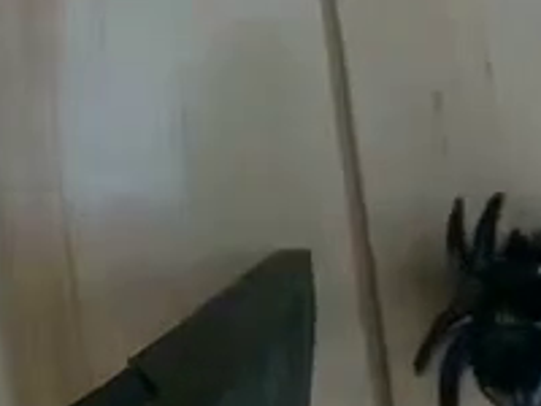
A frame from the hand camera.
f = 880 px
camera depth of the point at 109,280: 4.4 inches
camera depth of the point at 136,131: 4.3 inches
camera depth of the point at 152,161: 4.4 inches
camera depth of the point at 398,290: 4.4 inches
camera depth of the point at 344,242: 4.4 inches
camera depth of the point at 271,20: 4.3 inches
